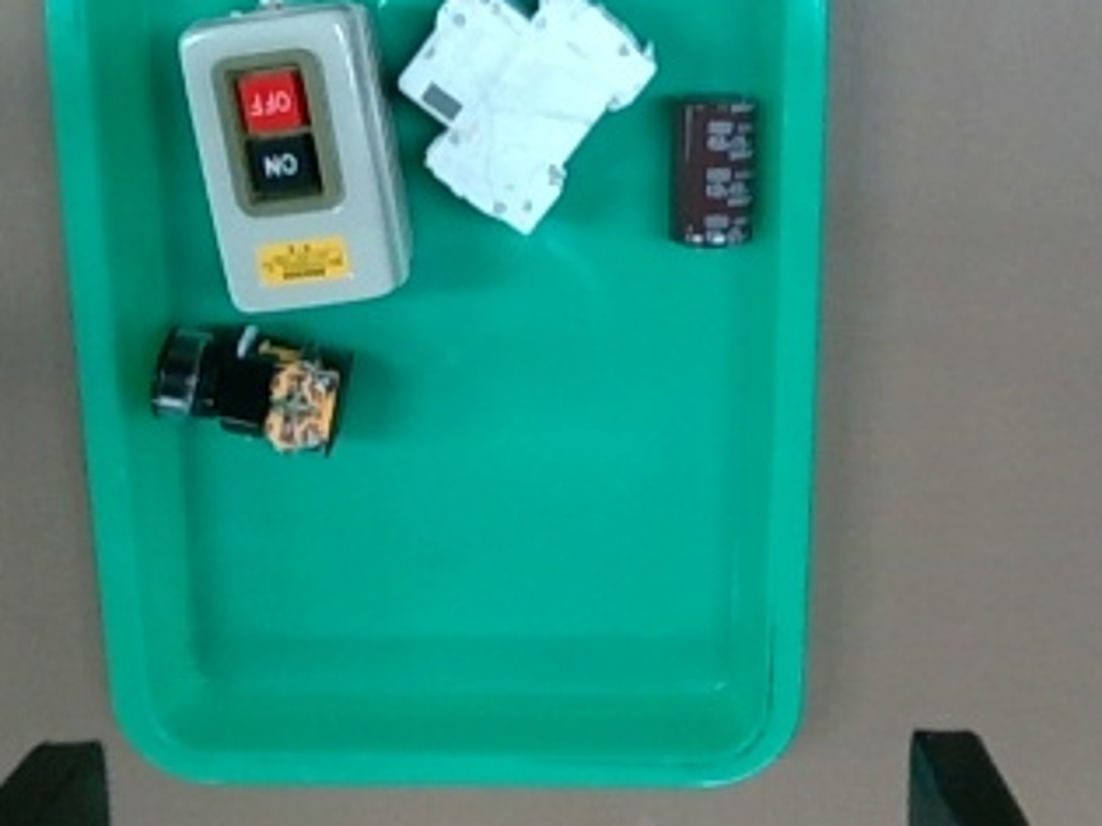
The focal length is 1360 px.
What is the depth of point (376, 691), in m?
0.55
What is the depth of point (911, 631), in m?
0.54
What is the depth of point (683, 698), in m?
0.54
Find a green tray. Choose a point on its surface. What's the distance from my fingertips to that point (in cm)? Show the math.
Where the fingertips would meet: pixel (517, 762), depth ≈ 16.4 cm
Green tray: pixel (533, 575), depth ≈ 53.3 cm
Ahead = object depth − fingertip depth = 53.3 − 16.4 = 36.9 cm
Right of the fingertips ≈ -1.7 cm
Down from the fingertips ≈ 6.6 cm
Distance = √(ahead² + right² + down²) = √(36.9² + (-1.7)² + 6.6²) = 37.5 cm
